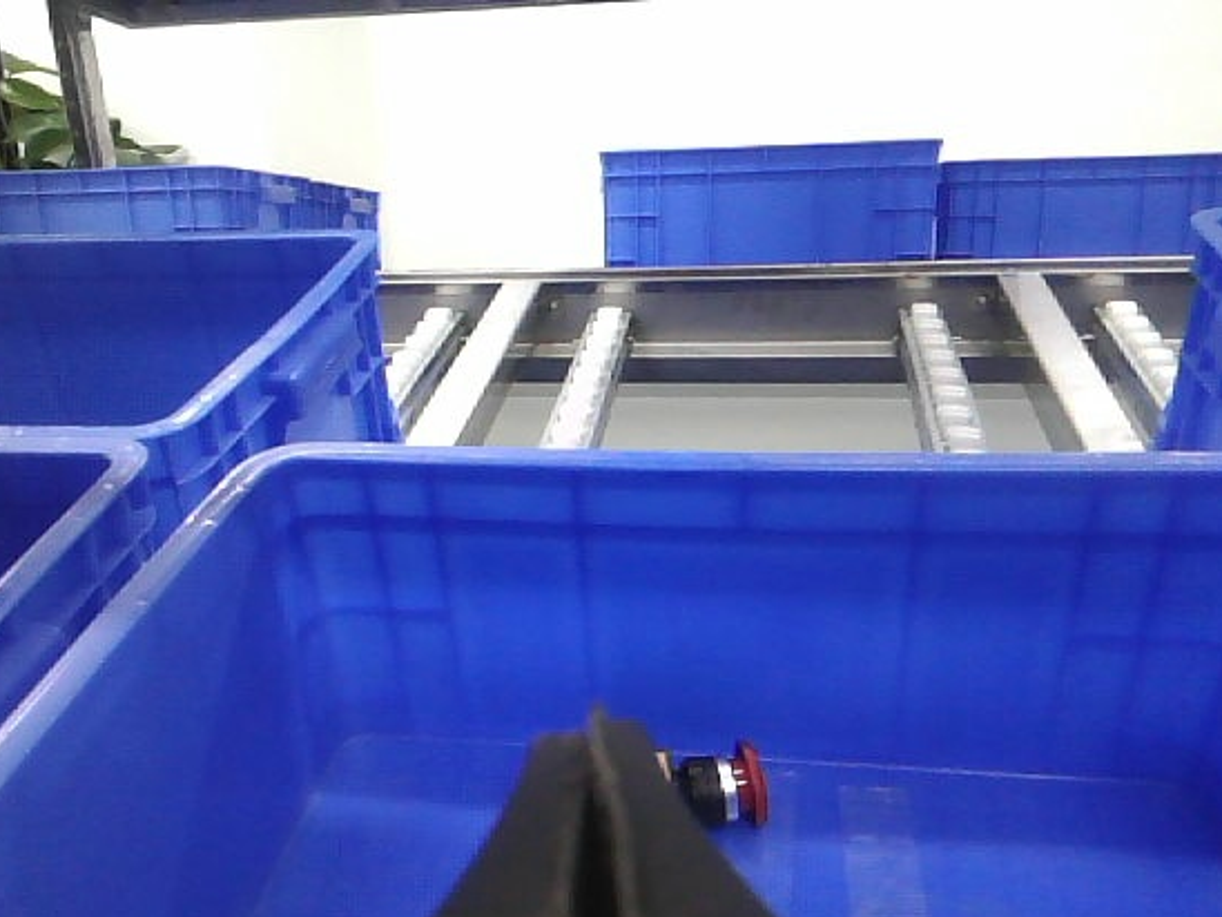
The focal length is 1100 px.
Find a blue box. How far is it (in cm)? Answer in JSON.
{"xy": [777, 201], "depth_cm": 145.3}
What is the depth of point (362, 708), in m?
0.544
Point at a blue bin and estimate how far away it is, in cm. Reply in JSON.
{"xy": [1004, 670], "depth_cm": 47.7}
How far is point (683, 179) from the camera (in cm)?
145.8
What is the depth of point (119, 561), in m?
0.467
